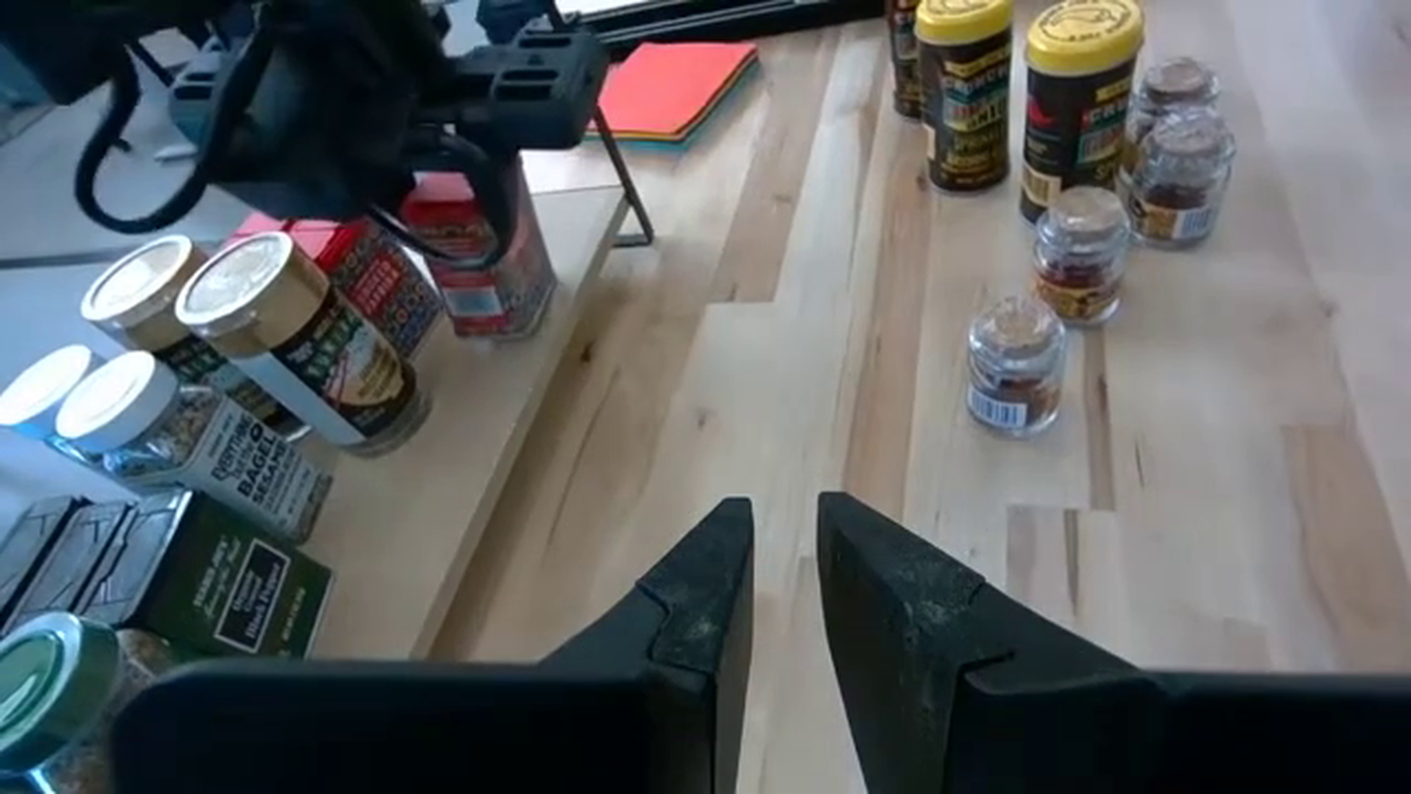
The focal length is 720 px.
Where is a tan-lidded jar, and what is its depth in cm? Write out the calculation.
Position in the image: (261, 305)
Endpoints: (266, 390), (349, 307)
Size in the image = sqrt((349 - 266)^2 + (390 - 307)^2) = 117 px
True size ≈ 5.3 cm
Depth = focal length * true size / size in the image = 720 * 5.3 / 117 = 32.6 cm
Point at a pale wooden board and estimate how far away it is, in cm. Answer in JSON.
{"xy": [413, 497], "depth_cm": 35.7}
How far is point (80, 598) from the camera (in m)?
0.261
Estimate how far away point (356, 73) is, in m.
0.249
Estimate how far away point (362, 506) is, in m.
0.362
